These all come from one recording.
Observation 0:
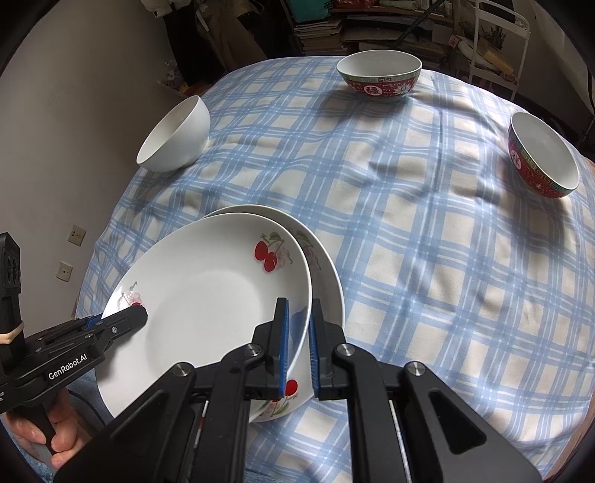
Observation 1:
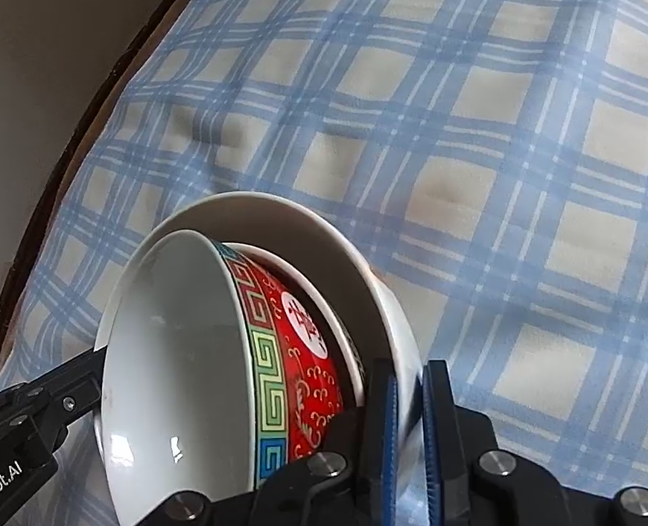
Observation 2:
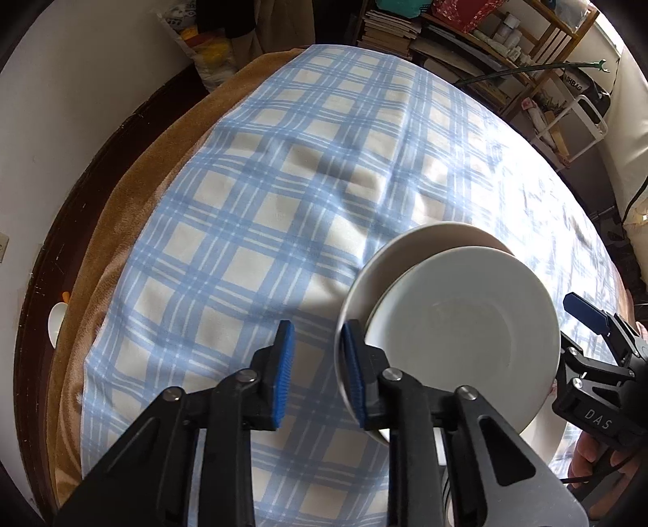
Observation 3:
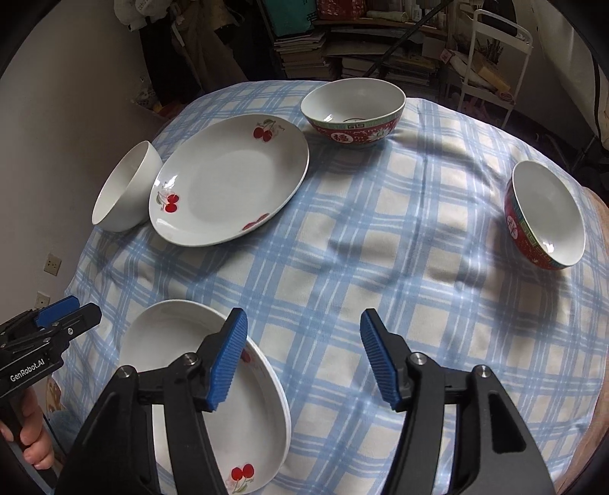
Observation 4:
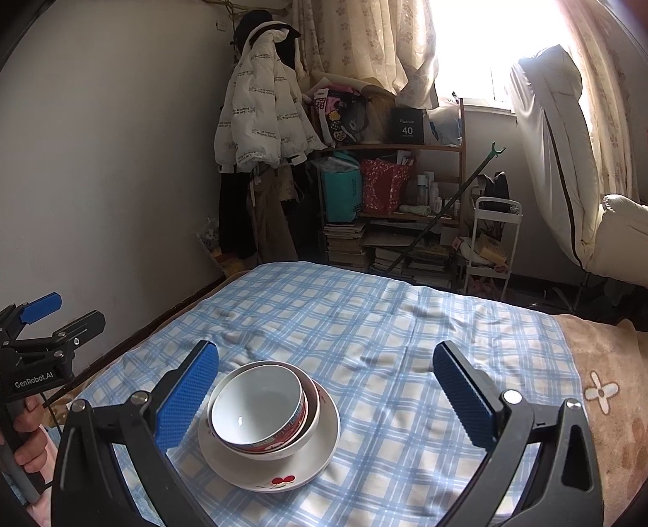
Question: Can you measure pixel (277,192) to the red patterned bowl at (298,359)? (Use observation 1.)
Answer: Approx. 10.9 cm.

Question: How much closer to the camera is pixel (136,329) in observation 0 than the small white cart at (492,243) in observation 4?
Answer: 73.5 cm.

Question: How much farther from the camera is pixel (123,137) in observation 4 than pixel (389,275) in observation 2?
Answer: 68.5 cm.

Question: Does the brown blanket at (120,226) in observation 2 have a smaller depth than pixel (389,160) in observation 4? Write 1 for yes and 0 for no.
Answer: 1

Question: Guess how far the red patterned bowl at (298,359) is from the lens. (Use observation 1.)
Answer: Approx. 11.2 cm.

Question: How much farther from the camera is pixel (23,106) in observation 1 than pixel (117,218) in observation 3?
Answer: 59.0 cm.

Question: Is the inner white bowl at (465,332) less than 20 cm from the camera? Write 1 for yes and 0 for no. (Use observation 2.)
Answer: 1

